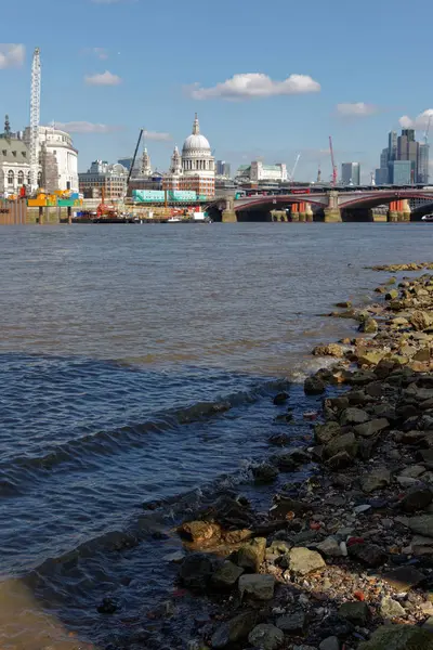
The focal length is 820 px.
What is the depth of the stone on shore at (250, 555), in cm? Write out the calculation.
Endpoints: (254, 538), (254, 572)
Actual size ≈ 25.2 cm
Size in pixels = 572 − 538 = 34 px
Distance = focal length × actual size ÷ size in pixels = 820 × 25.2 ÷ 34 = 607.8 cm
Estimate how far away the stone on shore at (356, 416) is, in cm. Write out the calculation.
Endpoints: (340, 417), (369, 417)
Actual size ≈ 35.1 cm
Size in pixels = 369 − 340 = 29 px
Distance = focal length × actual size ÷ size in pixels = 820 × 35.1 ÷ 29 = 992.5 cm
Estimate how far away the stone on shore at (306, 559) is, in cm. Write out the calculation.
Endpoints: (288, 562), (325, 562)
Actual size ≈ 27.0 cm
Size in pixels = 325 − 288 = 37 px
Distance = focal length × actual size ÷ size in pixels = 820 × 27.0 ÷ 37 = 598.4 cm
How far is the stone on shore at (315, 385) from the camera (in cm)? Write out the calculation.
Endpoints: (303, 385), (325, 385)
Actual size ≈ 32.5 cm
Size in pixels = 325 − 303 = 22 px
Distance = focal length × actual size ÷ size in pixels = 820 × 32.5 ÷ 22 = 1211.4 cm
